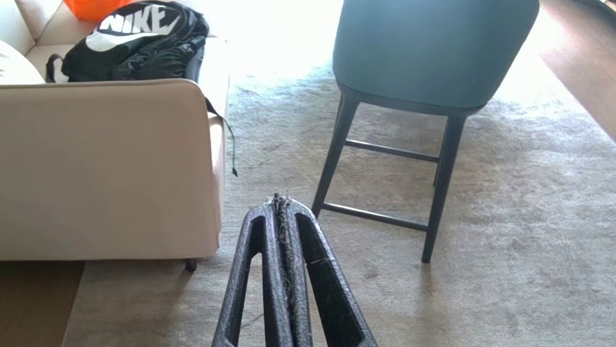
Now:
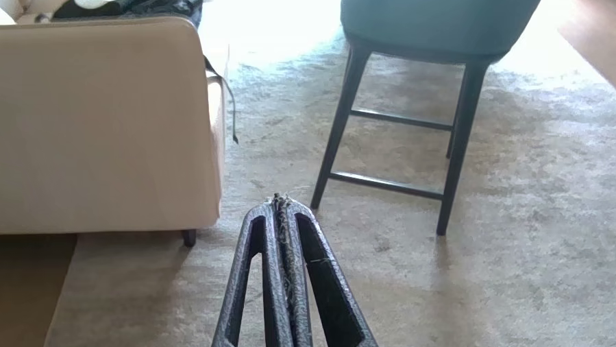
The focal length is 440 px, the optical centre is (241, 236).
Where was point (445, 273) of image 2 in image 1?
[429, 300]
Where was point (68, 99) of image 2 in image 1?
[83, 147]
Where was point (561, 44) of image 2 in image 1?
[545, 72]
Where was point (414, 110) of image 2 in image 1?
[405, 138]
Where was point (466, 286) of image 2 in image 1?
[448, 313]
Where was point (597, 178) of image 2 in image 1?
[573, 208]
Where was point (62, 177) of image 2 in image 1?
[74, 213]
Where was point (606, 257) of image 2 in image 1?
[577, 286]
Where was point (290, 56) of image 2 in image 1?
[288, 81]
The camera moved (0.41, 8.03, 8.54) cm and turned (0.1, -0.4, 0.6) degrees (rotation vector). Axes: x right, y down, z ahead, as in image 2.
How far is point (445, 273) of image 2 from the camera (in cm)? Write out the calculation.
Match in image 1: (429, 300)
Lens distortion: small
Corrected for the turn = (429, 300) rotated by (-0.1, 0.4, -0.6) degrees = (433, 299)
Parallax in y = 299 - 273 = 26 px
Pixels from centre = 299 - 236 = 63 px
Depth = (focal length · move down - pixels from centre · move ahead) / parallax = (440 · 8.03 - 63 · 8.54) / 26 = (3533.2 - 538.02) / 26 = 2995.18 / 26 = 115.2 cm
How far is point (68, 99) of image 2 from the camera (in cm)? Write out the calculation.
Match in image 1: (83, 147)
Lens distortion: small
Corrected for the turn = (83, 147) rotated by (-0.1, 0.4, -0.6) degrees = (86, 150)
Parallax in y = 150 - 99 = 51 px
Pixels from centre = 150 - 236 = -86 px
Depth = (focal length · move down - pixels from centre · move ahead) / parallax = (440 · 8.03 - (-86) · 8.54) / 51 = (3533.2 - (-734.44)) / 51 = 4267.64 / 51 = 83.7 cm
